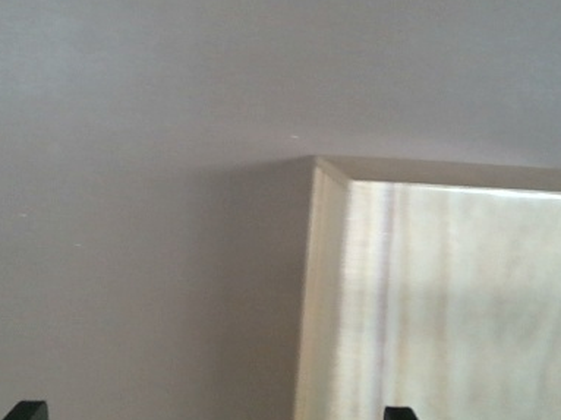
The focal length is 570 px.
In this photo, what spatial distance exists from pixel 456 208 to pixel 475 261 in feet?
0.14

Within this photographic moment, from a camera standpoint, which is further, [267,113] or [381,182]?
[267,113]

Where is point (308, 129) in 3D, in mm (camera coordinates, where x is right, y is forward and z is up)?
(28, 597, 84)

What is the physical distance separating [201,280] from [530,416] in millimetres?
342

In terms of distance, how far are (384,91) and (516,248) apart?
0.25 m

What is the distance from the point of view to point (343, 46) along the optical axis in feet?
1.92

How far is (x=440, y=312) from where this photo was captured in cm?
41.1

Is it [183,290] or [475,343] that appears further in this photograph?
[183,290]

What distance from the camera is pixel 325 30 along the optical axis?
58.1 centimetres

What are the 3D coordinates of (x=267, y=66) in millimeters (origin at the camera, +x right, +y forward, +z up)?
(-14, 583, 146)

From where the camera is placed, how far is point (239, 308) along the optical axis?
62.6 cm

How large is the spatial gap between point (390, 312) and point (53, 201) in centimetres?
37.9

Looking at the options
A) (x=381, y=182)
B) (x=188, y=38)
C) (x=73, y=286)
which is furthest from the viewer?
(x=73, y=286)

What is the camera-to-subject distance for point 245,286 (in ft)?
2.04

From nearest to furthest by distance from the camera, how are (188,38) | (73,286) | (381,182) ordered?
1. (381,182)
2. (188,38)
3. (73,286)

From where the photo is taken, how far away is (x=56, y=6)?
0.56m

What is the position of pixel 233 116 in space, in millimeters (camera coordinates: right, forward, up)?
(-49, 590, 97)

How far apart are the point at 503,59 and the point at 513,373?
33.1cm

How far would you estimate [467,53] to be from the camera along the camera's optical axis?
23.37 inches

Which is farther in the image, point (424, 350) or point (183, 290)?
point (183, 290)

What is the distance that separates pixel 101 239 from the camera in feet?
1.98

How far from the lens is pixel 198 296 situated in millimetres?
621

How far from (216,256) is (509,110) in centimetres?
34.5
